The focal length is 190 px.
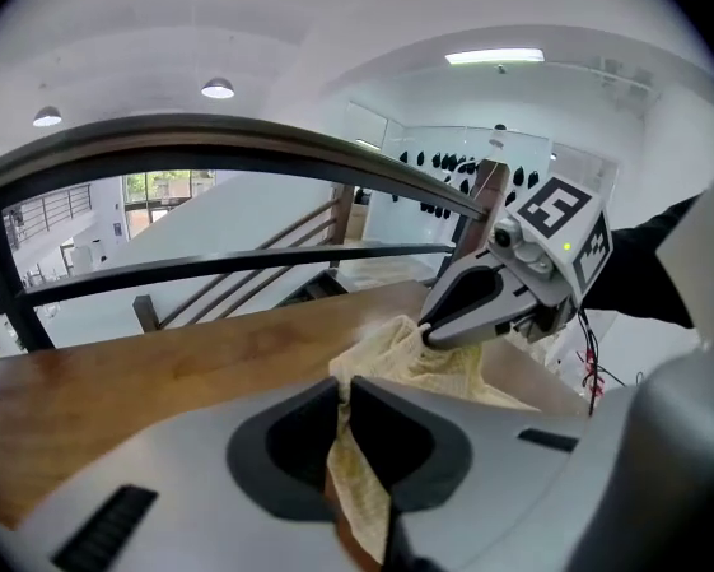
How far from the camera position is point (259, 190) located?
4.780 ft

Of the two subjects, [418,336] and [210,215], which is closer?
[418,336]

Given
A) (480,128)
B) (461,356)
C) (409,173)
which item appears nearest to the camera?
(461,356)

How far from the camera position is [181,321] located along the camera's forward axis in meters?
1.477

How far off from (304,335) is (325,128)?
307.1 cm

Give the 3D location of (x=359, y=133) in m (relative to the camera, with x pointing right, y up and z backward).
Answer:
(0.087, 2.567, -2.727)

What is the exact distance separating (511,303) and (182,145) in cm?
40.7

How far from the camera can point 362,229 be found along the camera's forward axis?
12.135ft

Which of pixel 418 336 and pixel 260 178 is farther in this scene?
pixel 260 178

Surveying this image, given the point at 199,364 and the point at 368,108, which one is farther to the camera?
the point at 368,108

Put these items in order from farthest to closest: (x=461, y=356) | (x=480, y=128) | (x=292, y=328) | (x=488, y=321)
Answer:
(x=480, y=128) > (x=292, y=328) > (x=461, y=356) > (x=488, y=321)

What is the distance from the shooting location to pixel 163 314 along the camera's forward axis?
1371 mm

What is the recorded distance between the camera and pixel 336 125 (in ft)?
7.646

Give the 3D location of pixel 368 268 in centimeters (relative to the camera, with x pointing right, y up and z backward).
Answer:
(15.9, 24.5, -262.6)

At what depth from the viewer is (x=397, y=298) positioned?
0.439 meters

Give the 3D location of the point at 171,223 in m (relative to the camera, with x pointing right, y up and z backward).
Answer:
(-1.511, 0.519, -1.123)

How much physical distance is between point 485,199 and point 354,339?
105.7cm

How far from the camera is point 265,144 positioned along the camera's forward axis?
8.79 inches

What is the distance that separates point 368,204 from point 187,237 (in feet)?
10.330

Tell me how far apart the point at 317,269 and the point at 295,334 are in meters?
1.966

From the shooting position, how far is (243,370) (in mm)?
200

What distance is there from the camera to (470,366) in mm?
178

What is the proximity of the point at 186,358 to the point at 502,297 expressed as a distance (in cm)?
35.4
